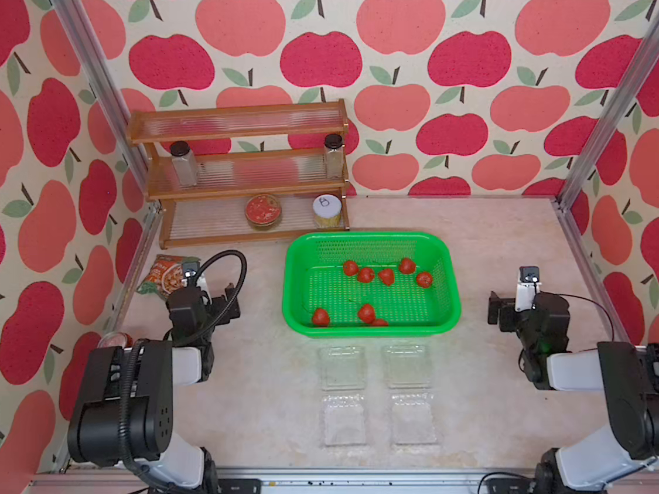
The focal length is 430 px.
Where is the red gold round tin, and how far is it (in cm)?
(263, 211), 113.8 cm
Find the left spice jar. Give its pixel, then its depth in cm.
(181, 153), 98.4 cm
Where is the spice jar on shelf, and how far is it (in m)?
(334, 149), 1.002 m
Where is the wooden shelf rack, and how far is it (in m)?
(217, 174), 1.168 m
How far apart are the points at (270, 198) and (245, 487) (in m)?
0.680
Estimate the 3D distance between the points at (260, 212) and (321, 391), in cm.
49.4
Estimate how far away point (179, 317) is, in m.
0.734
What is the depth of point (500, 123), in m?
1.100
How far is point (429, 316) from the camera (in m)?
0.994
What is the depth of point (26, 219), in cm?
74.9
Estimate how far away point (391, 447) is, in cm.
80.5
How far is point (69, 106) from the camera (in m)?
0.892
